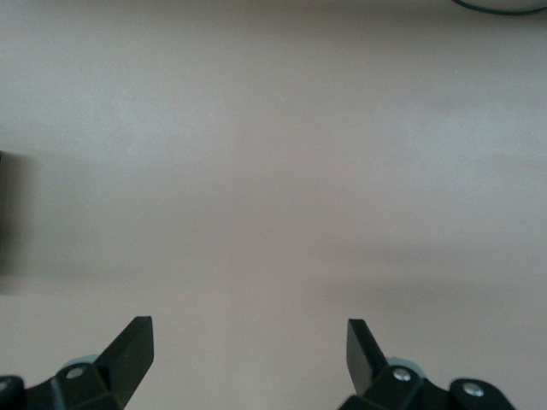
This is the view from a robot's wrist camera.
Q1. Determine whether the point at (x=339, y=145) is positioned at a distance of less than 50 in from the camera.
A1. yes

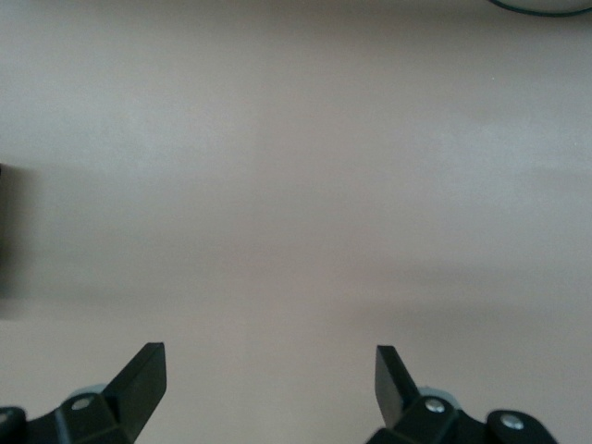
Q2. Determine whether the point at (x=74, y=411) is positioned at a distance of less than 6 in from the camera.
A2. yes

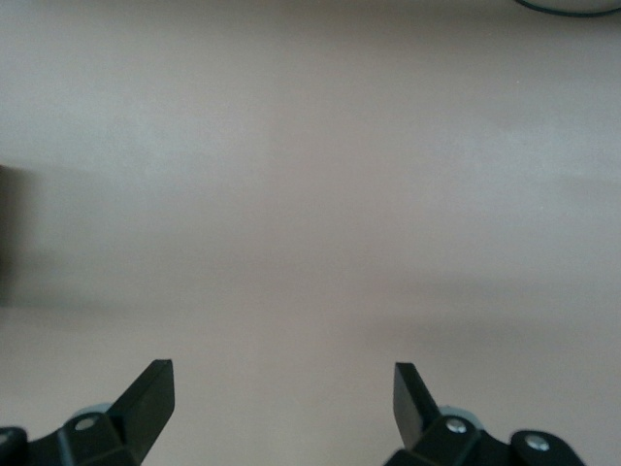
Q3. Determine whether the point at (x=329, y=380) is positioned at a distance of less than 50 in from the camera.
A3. yes

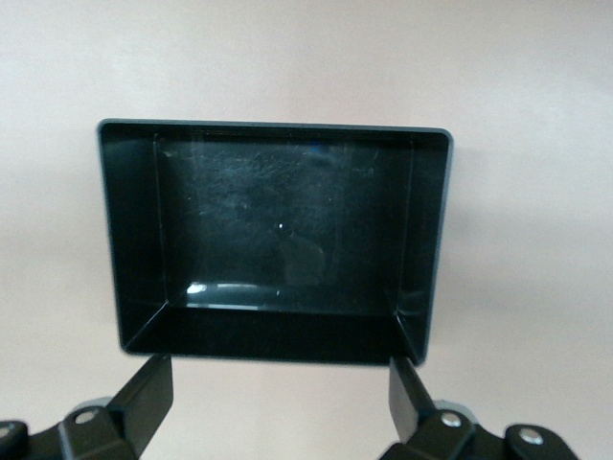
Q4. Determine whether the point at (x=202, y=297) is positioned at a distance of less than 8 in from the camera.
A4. no

